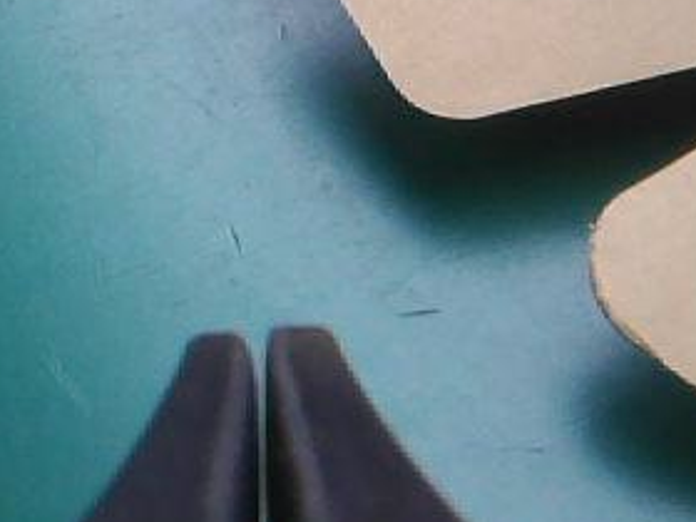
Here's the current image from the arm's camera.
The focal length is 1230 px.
Is point (45,13) more than 20in from where the picture was taken?
A) No B) Yes
=> A
Camera-to-point (118,145) range?
A) 13in B) 61in C) 28in
=> A
Based on this photo, what's the distance between point (262,438) and point (299,319)?
A) 17in B) 8in
=> B
Depth to point (299,319), please.
A) 54in B) 12in C) 25in
=> B
I'd like to know which is nearer the camera: point (605,438) or point (262,438).
A) point (605,438) B) point (262,438)
=> B
How much distance separates the camera from point (421,115)?
A) 44in B) 13in C) 24in
=> B
